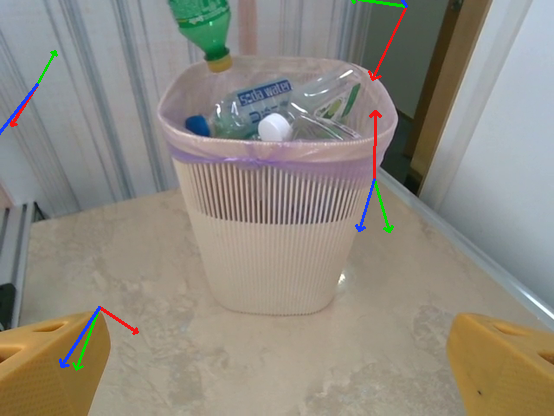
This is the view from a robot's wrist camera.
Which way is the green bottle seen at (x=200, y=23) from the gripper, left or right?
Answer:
left
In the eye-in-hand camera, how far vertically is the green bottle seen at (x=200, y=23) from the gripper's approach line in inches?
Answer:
up 3.3 inches
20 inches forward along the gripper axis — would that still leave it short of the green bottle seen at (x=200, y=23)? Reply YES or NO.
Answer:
NO
